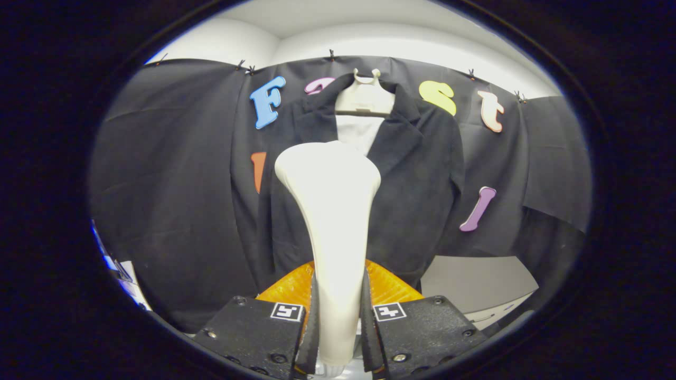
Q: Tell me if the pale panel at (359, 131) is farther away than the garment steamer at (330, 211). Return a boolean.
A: true
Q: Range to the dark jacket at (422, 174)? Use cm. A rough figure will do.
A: about 28 centimeters
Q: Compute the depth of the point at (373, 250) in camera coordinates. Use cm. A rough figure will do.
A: about 30 centimeters
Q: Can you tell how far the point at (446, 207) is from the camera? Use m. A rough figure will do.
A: about 0.28 meters
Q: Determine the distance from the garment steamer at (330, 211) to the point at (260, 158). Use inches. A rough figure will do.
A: about 37 inches
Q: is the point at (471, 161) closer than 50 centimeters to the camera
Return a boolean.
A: false
